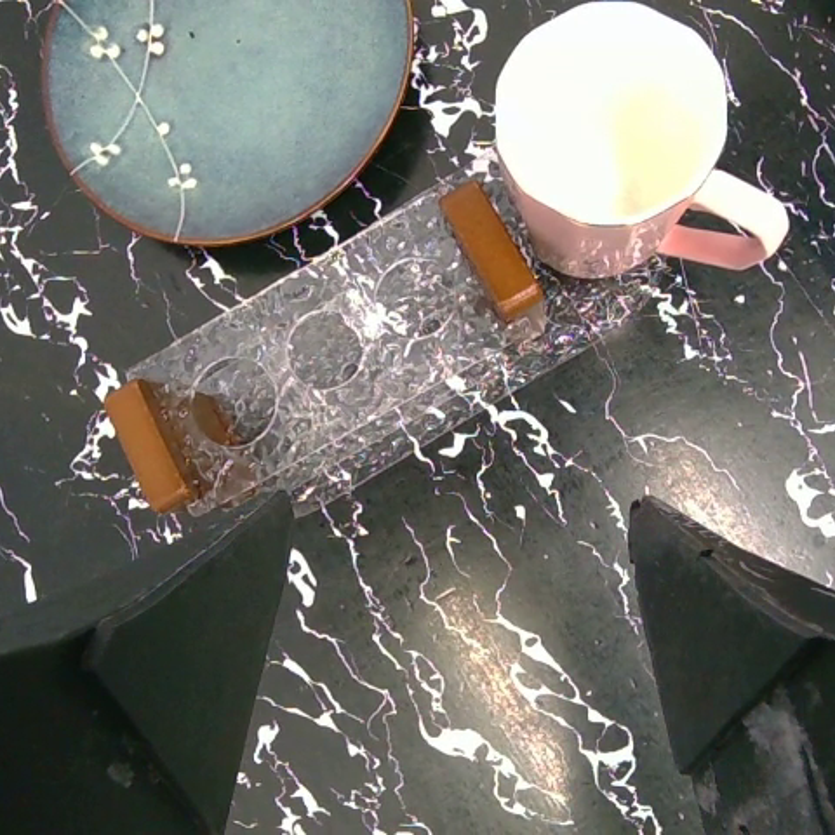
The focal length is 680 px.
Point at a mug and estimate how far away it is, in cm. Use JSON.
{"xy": [611, 103], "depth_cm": 25.0}
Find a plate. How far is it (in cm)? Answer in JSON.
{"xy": [209, 122], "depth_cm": 38.1}
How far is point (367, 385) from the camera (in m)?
0.29
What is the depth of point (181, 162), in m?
0.38
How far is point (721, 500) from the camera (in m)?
0.34
